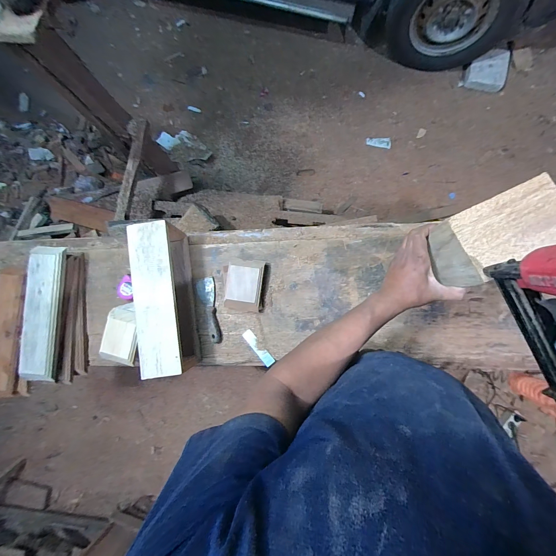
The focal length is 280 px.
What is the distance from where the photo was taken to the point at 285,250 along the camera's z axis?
0.85 m

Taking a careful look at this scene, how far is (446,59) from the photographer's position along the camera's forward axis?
1629mm

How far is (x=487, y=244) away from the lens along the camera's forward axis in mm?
390

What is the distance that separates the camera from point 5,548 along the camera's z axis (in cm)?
121.0

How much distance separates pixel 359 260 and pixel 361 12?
160.9cm

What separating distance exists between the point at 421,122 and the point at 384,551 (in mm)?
1994

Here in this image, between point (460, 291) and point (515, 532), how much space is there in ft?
1.10

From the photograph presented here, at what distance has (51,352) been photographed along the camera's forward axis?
85.9 cm

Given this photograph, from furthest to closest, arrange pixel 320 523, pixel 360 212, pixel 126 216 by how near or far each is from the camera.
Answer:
pixel 360 212
pixel 126 216
pixel 320 523

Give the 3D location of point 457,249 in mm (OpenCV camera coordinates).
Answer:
(267, -43, 410)

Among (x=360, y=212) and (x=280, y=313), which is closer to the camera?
(x=280, y=313)

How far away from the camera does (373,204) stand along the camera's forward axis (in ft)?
5.44

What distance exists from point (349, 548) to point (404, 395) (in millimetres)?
199

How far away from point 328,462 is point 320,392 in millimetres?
172

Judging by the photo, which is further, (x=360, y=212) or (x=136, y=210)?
(x=360, y=212)

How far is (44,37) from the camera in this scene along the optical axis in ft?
2.57

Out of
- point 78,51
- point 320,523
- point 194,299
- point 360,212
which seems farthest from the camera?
point 78,51

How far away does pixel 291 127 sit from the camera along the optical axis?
1745 millimetres

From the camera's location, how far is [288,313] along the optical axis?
32.42 inches

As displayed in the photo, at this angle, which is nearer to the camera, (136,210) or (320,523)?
(320,523)

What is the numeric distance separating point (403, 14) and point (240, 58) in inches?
37.83

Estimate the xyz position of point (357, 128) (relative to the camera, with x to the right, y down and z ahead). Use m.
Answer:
(0.496, -0.928, 1.714)

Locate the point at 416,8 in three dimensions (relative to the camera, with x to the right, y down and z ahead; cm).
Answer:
(71.6, -139.5, 142.6)
